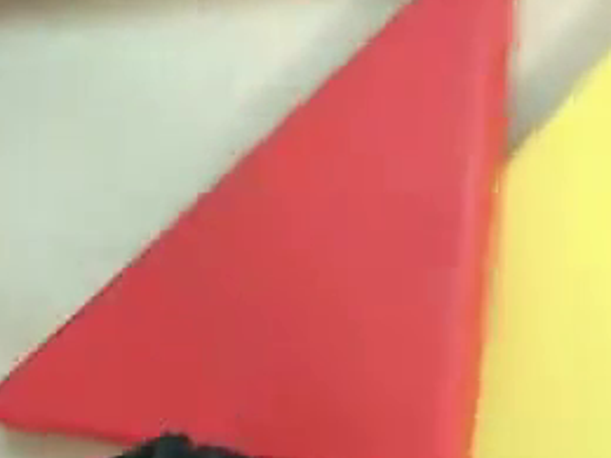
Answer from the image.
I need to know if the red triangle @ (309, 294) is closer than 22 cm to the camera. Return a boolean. true
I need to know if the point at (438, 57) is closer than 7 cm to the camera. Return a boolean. false
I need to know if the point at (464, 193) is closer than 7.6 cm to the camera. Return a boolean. false
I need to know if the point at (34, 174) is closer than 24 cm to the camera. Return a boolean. true
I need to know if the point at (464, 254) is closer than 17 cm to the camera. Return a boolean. true
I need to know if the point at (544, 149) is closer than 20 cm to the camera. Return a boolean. true
